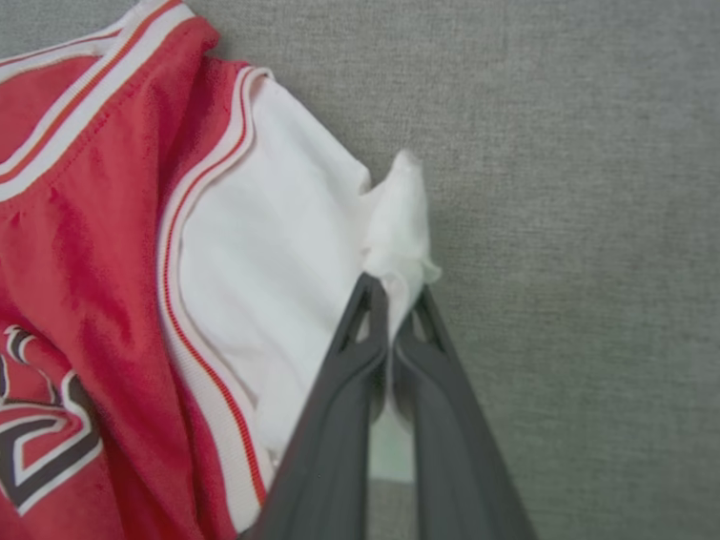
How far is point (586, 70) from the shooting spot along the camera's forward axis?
15.1 centimetres

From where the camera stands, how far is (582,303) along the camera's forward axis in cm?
14.3

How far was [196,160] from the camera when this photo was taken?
0.562ft

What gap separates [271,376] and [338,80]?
0.108m

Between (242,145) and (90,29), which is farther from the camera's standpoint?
(90,29)

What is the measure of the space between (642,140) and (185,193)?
15.6 cm

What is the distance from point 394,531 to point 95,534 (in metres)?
0.086

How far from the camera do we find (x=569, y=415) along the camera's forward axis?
14.2cm

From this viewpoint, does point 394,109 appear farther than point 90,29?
No

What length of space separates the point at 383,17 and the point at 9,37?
17.9 cm

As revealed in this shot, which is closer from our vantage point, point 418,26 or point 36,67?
point 418,26

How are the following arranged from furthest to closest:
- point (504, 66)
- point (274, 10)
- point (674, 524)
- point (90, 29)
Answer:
point (90, 29) → point (274, 10) → point (504, 66) → point (674, 524)

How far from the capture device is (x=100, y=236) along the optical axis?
0.168 meters

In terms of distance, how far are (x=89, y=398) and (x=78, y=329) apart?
0.023 m

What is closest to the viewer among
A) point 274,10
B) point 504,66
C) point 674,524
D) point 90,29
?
point 674,524

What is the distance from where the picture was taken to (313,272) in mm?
145

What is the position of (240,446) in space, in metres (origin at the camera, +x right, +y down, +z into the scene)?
(-0.038, 0.056, 0.151)

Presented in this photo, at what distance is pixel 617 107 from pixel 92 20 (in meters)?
0.219

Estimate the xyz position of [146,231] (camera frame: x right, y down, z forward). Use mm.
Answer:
(-74, -14, 163)

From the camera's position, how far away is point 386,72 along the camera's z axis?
167 millimetres

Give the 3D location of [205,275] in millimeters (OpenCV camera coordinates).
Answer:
(-51, 1, 157)

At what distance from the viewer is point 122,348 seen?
0.518 feet

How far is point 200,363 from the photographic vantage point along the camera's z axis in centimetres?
15.6
